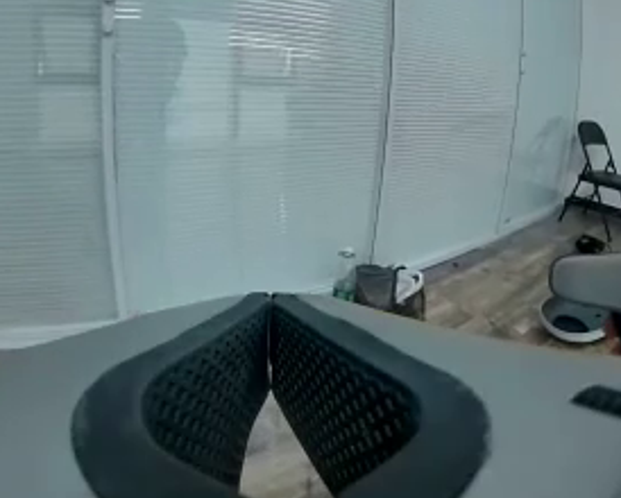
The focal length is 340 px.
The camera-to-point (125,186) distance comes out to 99.6cm.
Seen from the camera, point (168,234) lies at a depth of 114.5cm.
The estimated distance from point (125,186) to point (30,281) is 48.0cm.
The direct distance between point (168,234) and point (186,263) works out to 14.1cm.
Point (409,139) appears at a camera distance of 151.7cm.
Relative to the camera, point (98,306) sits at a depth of 114.2cm.
